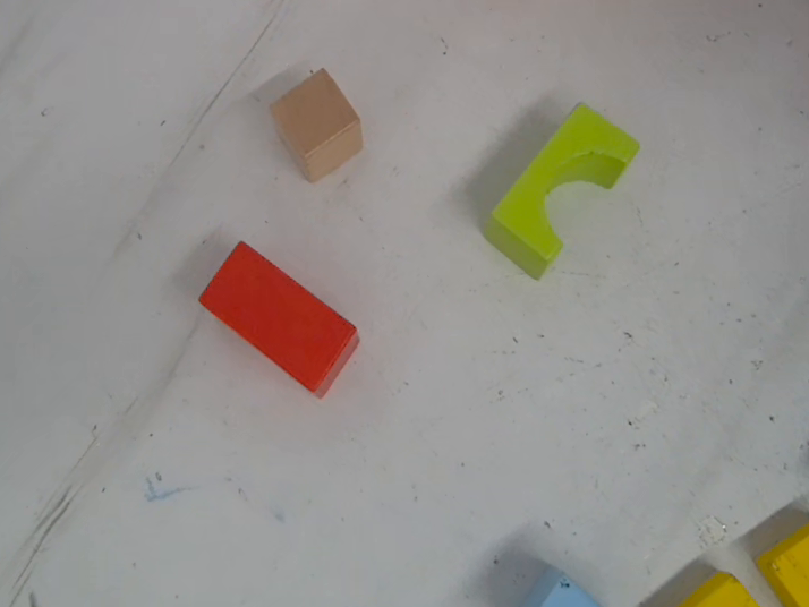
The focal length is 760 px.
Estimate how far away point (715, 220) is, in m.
0.32
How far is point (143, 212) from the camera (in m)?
0.35
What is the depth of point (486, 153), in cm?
33.9
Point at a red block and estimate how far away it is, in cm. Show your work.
Position in the image: (280, 317)
Edges: (219, 271), (343, 366)
Span in pixels = sqrt((343 - 219)**2 + (366 - 271)**2) = 156 px
Real span ~ 6.0 cm
Depth = focal length * real span / span in pixels = 760 * 6.0 / 156 = 29.2 cm
